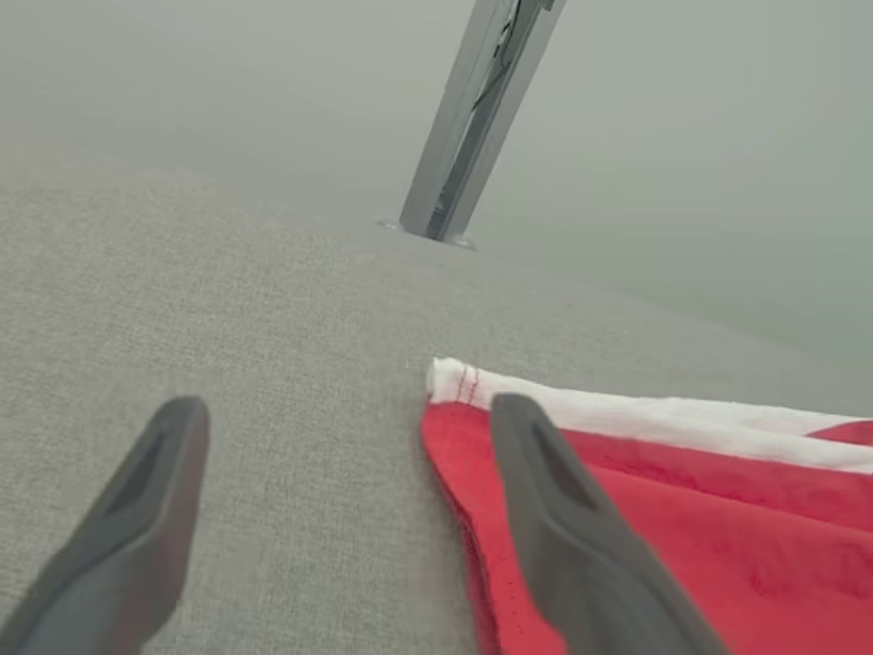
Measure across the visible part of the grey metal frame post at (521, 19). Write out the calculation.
True span ≈ 7.0 cm
Edges: (476, 0), (550, 32)
Apparent span = √((550 − 476)² + (32 − 0)²) = 81 px
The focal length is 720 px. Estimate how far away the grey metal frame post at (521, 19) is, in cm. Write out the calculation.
Distance from the camera = focal length × true span ÷ apparent span = 720 × 7.0 ÷ 81 = 62.2 cm
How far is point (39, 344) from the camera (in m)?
0.255
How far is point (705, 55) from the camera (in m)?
0.609
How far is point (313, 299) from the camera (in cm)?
32.5
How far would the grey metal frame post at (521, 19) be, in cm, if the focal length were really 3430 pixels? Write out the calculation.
Distance from the camera = focal length × true span ÷ apparent span = 3430 × 7.0 ÷ 81 = 296.4 cm
